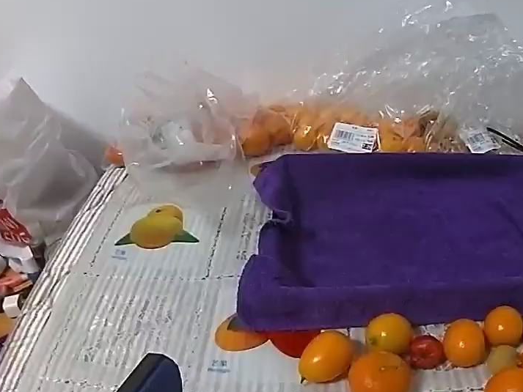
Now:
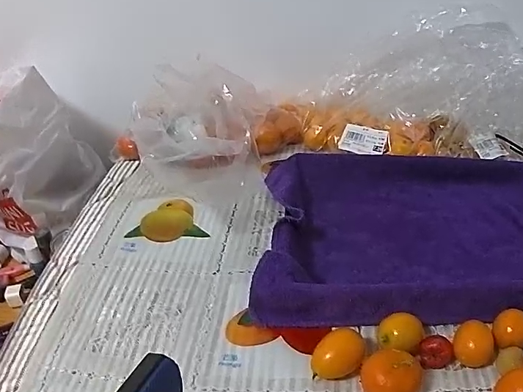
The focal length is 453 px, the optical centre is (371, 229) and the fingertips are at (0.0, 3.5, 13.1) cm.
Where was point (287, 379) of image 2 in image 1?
[276, 383]
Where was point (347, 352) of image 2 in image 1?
[335, 355]
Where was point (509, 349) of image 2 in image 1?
[501, 347]
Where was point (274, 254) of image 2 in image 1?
[260, 259]
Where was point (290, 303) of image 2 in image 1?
[277, 307]
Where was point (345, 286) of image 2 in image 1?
[334, 288]
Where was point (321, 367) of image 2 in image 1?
[309, 370]
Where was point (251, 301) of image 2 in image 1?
[239, 306]
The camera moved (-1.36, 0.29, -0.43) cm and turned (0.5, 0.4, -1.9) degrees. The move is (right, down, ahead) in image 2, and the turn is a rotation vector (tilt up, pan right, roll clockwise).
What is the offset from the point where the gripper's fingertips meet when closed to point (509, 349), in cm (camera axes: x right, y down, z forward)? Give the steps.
Match in image 1: (501, 347)
Lens distortion: too large to triangulate
Depth by eye ≈ 31.9 cm
Right of the camera ≈ 10.3 cm
Down from the camera ≈ 8.9 cm
From the fingertips = (right, down, depth) - fingertips = (10.3, 8.9, 31.9) - (0.0, 3.5, 13.1) = (10.3, 5.4, 18.8) cm
Would the fingertips close on that exact spot? no
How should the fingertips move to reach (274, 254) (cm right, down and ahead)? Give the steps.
Match in image 1: (260, 259)
Lens distortion: too large to triangulate
Depth by eye ≈ 34.1 cm
Right of the camera = (x - centre x) * depth / focal length = (274 - 371) * 34.1 / 453 = -7.3 cm
Down from the camera = (y - centre y) * depth / focal length = (254 - 229) * 34.1 / 453 = 1.9 cm
From the fingertips = (right, down, depth) - fingertips = (-7.3, 1.9, 34.1) - (0.0, 3.5, 13.1) = (-7.3, -1.6, 21.0) cm
Would the fingertips close on that exact spot? no
